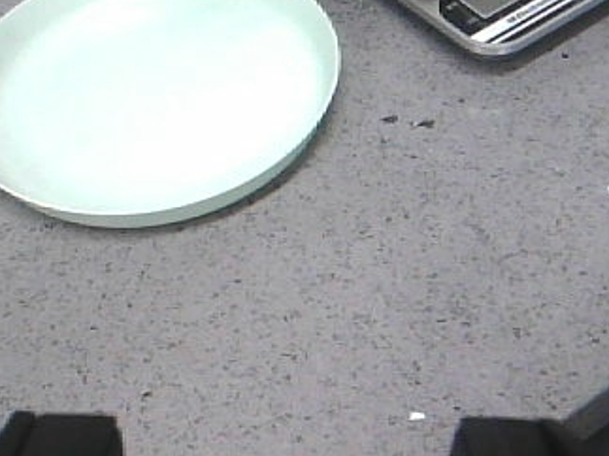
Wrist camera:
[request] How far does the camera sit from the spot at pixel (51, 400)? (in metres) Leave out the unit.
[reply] 0.350
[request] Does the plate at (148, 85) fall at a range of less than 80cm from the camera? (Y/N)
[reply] Y
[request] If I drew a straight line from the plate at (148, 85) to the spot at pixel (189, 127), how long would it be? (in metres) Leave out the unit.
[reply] 0.039
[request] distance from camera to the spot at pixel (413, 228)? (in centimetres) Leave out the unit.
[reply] 39.1
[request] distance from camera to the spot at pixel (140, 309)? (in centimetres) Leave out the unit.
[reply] 37.4
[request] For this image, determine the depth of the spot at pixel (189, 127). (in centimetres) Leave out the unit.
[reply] 43.6
